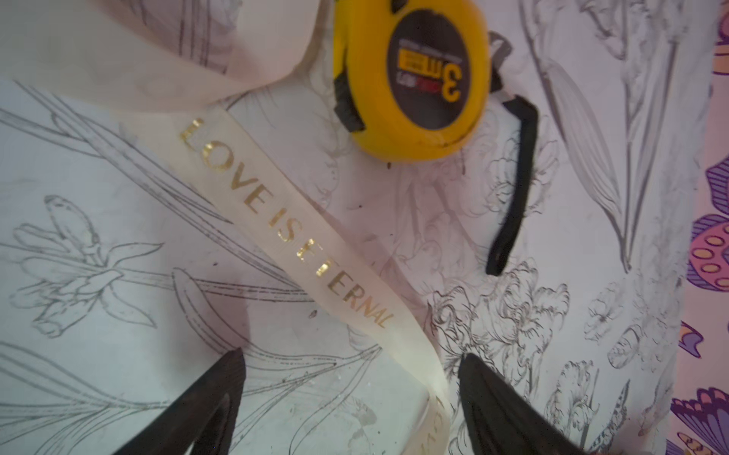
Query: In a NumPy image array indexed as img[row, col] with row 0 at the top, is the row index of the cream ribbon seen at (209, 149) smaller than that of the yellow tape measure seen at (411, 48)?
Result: No
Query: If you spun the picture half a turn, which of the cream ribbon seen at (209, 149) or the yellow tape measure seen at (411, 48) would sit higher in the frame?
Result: The cream ribbon
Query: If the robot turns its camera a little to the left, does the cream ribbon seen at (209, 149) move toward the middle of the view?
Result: Yes
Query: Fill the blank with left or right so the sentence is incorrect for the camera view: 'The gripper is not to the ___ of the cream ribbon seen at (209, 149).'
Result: Right
